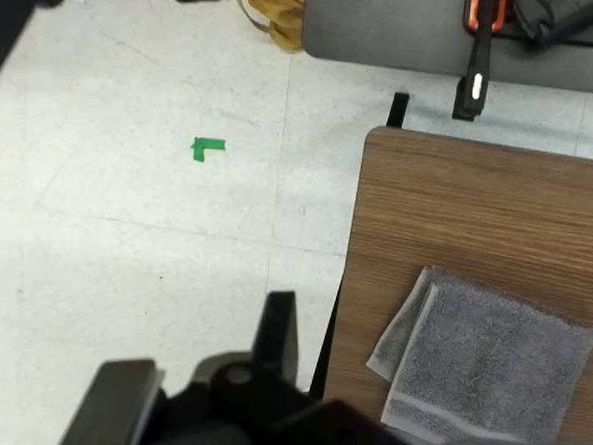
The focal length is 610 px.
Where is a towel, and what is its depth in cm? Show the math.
Pixel: (480, 357)
Opposite edges: (384, 335), (565, 408)
Size in the image = √((565 - 384)² + (408 - 335)²) = 195 px
Real size ≈ 18.9 cm
Distance from the camera = focal length × real size / size in the image = 610 × 18.9 / 195 = 59.1 cm
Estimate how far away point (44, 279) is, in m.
1.572
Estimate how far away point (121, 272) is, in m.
1.538
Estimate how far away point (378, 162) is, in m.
0.602
